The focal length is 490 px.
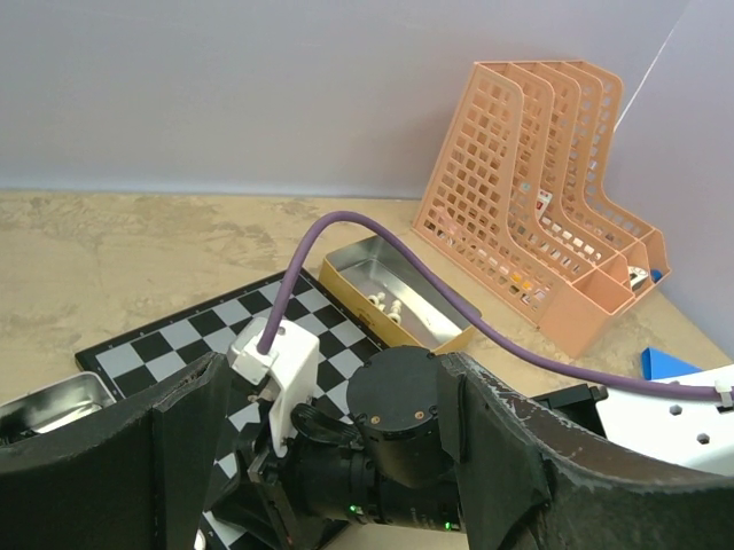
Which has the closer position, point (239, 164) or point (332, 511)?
point (332, 511)

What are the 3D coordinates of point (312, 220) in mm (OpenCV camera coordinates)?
(-84, -84, 761)

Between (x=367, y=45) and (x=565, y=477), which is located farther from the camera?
(x=367, y=45)

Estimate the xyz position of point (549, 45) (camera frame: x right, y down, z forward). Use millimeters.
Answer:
(298, -375, 804)

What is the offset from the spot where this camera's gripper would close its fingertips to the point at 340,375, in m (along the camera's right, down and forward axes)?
(-0.021, 0.081, 0.377)

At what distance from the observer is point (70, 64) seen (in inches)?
23.45

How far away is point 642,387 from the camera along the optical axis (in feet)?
0.878

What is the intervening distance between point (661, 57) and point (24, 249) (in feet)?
3.453

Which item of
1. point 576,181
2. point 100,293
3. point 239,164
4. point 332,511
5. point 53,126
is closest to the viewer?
point 332,511

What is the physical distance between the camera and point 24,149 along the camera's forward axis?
2.100ft

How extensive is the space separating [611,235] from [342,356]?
0.593 meters

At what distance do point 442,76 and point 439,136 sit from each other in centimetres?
10.8

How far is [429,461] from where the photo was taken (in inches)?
9.79

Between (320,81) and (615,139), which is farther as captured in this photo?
(615,139)

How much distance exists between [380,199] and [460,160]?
18.6 centimetres

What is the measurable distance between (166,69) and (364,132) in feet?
0.994

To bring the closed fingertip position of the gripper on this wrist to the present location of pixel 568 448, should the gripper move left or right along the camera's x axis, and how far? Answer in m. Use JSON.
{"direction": "right", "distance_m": 0.040}

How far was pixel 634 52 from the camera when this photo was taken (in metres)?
0.873

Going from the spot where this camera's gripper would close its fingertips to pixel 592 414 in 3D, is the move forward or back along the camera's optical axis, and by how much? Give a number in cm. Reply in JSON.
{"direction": "forward", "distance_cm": 12.6}

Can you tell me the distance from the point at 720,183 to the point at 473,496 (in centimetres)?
91.6

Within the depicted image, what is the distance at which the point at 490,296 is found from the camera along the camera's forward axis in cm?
72.6

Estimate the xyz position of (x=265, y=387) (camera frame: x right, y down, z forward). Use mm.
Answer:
(-60, 67, 290)

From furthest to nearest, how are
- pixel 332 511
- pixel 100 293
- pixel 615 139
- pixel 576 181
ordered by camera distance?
1. pixel 615 139
2. pixel 576 181
3. pixel 100 293
4. pixel 332 511

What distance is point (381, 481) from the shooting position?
287 millimetres

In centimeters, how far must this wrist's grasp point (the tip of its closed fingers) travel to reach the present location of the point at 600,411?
19.0

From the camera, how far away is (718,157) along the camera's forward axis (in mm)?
810

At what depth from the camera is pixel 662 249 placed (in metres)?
0.835
